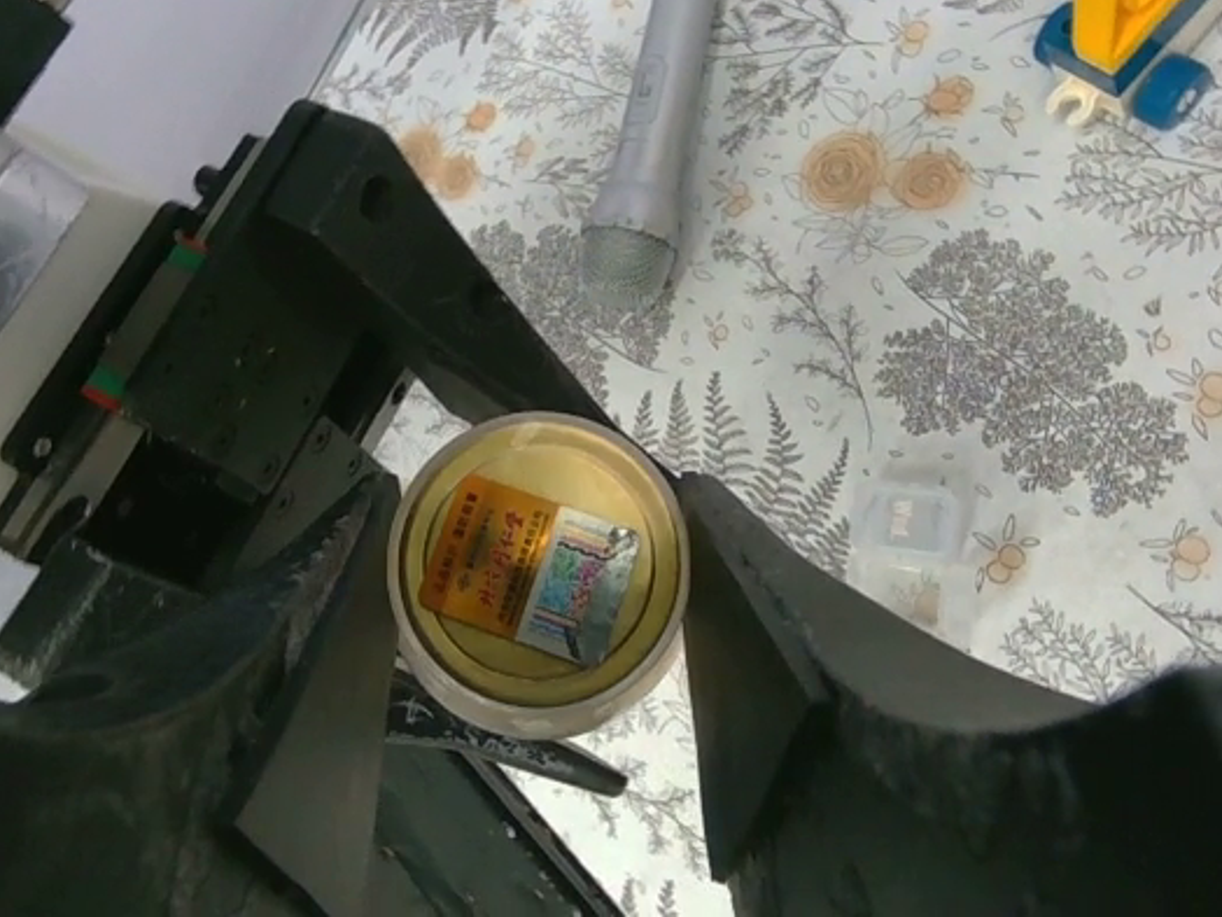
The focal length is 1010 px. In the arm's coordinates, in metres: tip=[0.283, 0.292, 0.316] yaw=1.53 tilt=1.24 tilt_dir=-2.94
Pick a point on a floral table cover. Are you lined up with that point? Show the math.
Floral table cover: at (1178, 332)
Going straight down, the gripper lands at: (999, 597)
Gap right in the picture: about 0.075 m
Gap up in the picture: about 0.093 m
Picture right, in the arm's axes = (cos(yaw), sin(yaw)) = (cos(1.53), sin(1.53)) = (0.041, 0.999)
Picture up, in the arm's axes = (-sin(yaw), cos(yaw)) = (-0.999, 0.041)
Move = gap right * picture right + gap up * picture up = 0.075 * (0.041, 0.999) + 0.093 * (-0.999, 0.041) = (-0.090, 0.079) m
Goal = tip + move = (0.283, 0.292) + (-0.090, 0.079) = (0.193, 0.371) m
Length of the move = sqrt((-0.090)^2 + 0.079^2) = 0.120 m
Lined up (within 0.02 m)? 0.120 >= 0.02, so no
